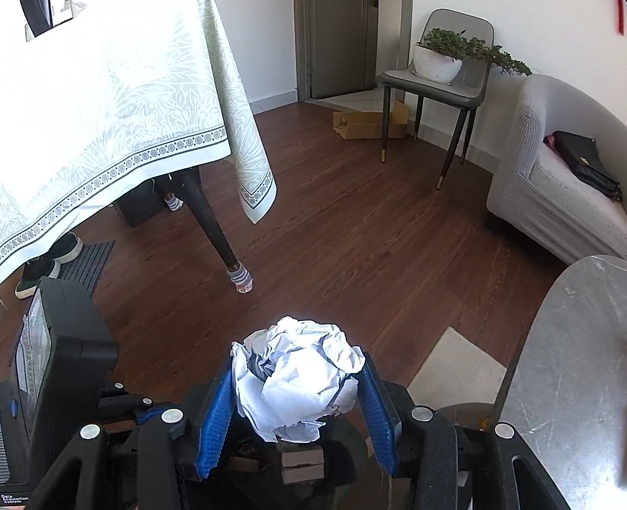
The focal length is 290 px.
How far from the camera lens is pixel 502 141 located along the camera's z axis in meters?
1.187

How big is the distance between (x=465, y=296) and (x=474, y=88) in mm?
968

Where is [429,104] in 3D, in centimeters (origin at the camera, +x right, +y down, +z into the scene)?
(64.9, -85.0, 137.0)

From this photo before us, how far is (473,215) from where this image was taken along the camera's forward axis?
1.045m

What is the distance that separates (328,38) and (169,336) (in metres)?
2.244

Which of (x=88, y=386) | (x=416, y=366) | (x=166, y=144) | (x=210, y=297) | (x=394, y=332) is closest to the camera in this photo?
(x=88, y=386)

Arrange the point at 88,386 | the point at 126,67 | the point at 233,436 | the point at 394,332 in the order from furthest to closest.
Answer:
the point at 394,332 → the point at 233,436 → the point at 126,67 → the point at 88,386

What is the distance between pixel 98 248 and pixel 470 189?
5.301 ft

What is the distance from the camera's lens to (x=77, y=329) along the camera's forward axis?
80mm

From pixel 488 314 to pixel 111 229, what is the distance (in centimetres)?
140.9

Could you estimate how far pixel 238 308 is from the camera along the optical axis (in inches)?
29.10

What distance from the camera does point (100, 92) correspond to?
25.0cm

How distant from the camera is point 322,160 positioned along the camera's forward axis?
1.304 metres

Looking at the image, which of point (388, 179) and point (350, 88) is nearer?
point (388, 179)

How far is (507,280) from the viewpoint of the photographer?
81.3cm

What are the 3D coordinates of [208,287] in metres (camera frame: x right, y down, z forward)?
(-0.298, 0.090, 0.786)

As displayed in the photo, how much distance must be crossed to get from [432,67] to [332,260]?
931 millimetres

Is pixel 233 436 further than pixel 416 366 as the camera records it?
No

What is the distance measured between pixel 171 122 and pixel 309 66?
6.457ft

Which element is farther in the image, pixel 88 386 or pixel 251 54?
pixel 251 54

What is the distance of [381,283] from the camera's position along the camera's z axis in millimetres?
804

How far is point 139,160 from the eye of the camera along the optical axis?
35.3 centimetres

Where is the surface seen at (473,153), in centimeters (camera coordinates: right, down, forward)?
(88.2, -57.3, 135.5)
